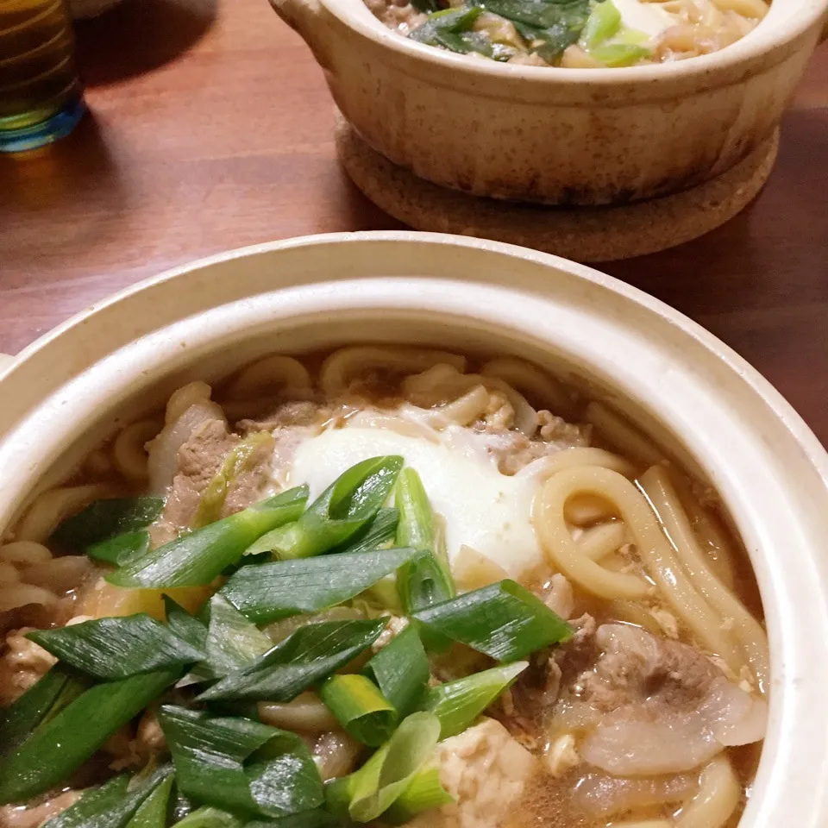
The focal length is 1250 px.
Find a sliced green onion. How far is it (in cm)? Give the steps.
Position in the image: (209, 546)
Endpoints: (117, 586), (307, 496)
Apparent span = √((307 - 117)² + (586 - 496)²) = 210 px
True span ≈ 4.7 cm
Depth = focal length · true span / apparent span = 1250 · 4.7 / 210 = 28.0 cm
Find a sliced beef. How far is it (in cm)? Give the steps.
Position in the image: (649, 703)
Endpoints: (564, 682), (764, 730)
Apparent span = √((764 - 564)² + (730 - 682)²) = 206 px
True span ≈ 4.6 cm
Depth = focal length · true span / apparent span = 1250 · 4.6 / 206 = 27.9 cm
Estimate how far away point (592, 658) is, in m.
0.29
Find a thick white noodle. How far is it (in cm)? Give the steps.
Position in the image: (705, 571)
Endpoints: (644, 473), (767, 680)
Apparent span = √((767 - 644)² + (680 - 473)²) = 241 px
True span ≈ 5.7 cm
Depth = focal length · true span / apparent span = 1250 · 5.7 / 241 = 29.6 cm
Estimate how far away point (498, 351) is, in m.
0.32
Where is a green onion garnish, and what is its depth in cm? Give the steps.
Position in the image: (308, 582)
Endpoints: (228, 599), (415, 553)
Apparent span = √((415 - 228)² + (599 - 553)²) = 193 px
True span ≈ 4.3 cm
Depth = focal length · true span / apparent span = 1250 · 4.3 / 193 = 27.8 cm
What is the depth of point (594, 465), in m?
0.31
